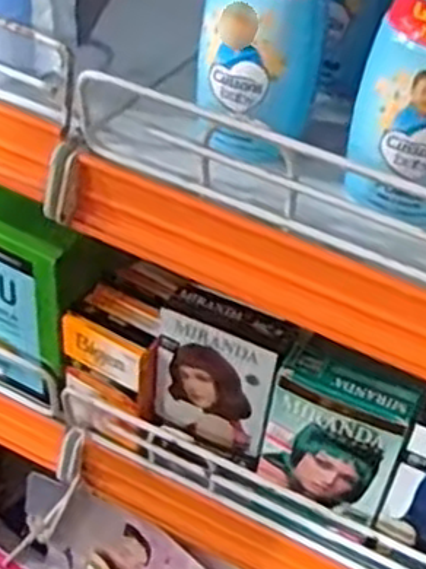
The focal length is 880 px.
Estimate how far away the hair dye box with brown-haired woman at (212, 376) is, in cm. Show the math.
Endpoints: (235, 301), (191, 439)
Actual size ~ 7.9 cm
Size in pixels = sqrt((235 - 191)**2 + (439 - 301)**2) = 145 px
Distance = focal length * actual size / size in pixels = 880 * 7.9 / 145 = 47.9 cm
